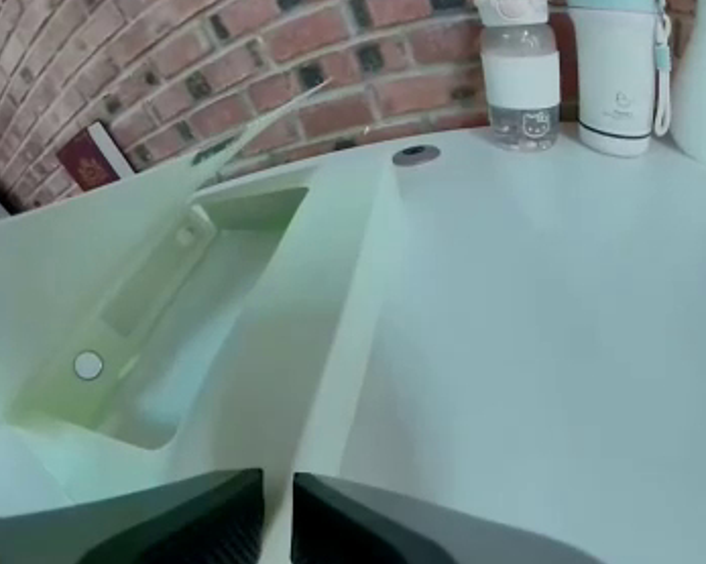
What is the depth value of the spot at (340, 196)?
Approximately 8.3 inches.
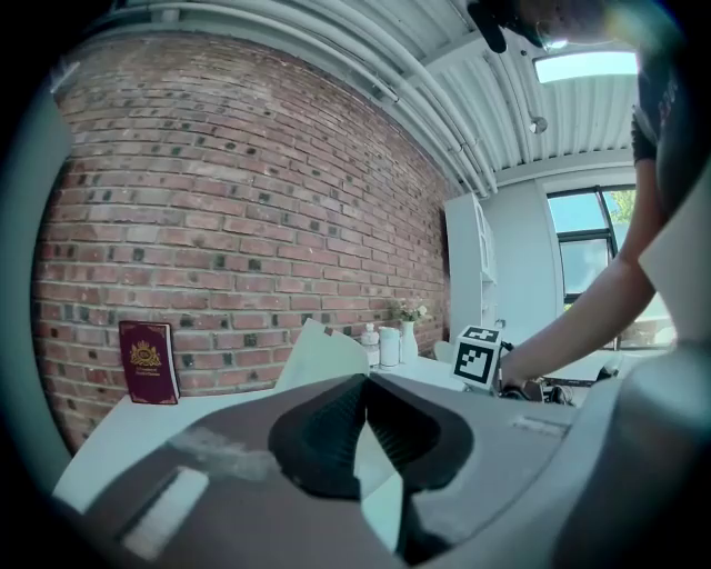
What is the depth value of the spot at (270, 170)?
Approximately 18.8 inches.
